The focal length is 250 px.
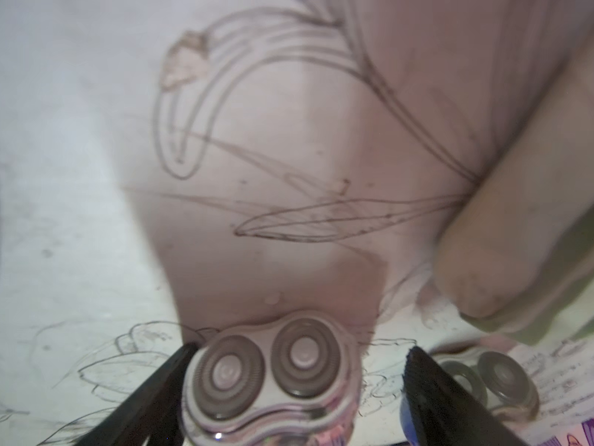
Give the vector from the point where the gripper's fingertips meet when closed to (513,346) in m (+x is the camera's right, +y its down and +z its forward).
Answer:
(0.125, 0.019, 0.049)

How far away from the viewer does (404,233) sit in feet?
0.26

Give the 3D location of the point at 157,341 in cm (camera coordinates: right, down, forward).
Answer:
(-4.9, 3.9, 9.0)

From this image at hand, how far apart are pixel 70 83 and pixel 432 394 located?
11.5 centimetres

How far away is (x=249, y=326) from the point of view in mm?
89

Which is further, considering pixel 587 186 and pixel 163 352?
pixel 163 352

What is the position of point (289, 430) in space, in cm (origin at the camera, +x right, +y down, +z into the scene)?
(-0.2, 5.2, 6.8)

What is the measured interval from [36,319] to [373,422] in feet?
0.69

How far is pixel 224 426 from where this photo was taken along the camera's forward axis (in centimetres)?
6.9

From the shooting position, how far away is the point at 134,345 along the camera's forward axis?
0.09 meters

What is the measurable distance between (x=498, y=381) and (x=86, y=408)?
0.18 metres

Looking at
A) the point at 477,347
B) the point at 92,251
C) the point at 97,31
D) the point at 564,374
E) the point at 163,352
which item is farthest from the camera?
the point at 564,374

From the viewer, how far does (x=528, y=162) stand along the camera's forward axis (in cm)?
5.6

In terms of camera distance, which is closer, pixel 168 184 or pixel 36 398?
pixel 168 184

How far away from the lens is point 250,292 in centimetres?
8.2

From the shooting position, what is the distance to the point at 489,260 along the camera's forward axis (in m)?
0.07

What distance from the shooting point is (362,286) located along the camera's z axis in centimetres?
9.0

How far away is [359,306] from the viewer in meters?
0.10

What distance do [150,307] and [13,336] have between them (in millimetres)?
41

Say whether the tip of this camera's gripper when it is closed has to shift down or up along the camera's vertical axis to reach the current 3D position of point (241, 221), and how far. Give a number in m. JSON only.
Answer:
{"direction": "up", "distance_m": 0.049}

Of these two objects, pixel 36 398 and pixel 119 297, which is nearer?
pixel 119 297

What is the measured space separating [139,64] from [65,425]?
15.3 centimetres

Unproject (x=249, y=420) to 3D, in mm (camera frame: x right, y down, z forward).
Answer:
(-13, 50, 69)

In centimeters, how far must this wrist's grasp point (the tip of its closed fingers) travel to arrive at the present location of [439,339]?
7.5

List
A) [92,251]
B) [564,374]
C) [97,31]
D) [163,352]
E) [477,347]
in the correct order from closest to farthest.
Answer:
[97,31] < [92,251] < [163,352] < [477,347] < [564,374]

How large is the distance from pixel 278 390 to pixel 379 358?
7.5cm

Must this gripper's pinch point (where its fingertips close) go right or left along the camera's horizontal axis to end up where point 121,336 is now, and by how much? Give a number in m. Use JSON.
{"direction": "left", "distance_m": 0.061}
